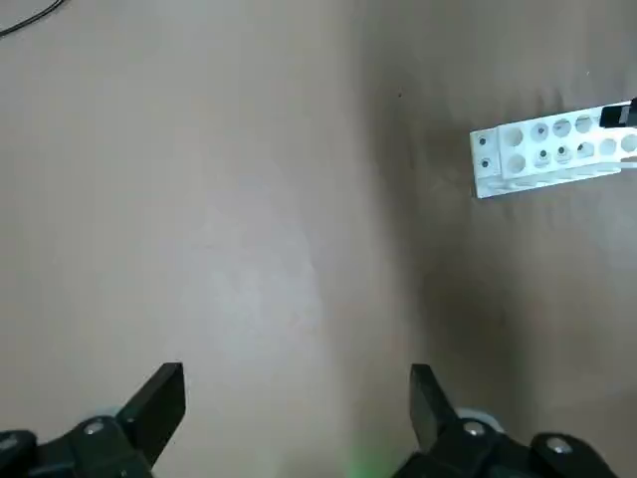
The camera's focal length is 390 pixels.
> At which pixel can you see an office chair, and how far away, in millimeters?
not in view
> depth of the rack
488 mm
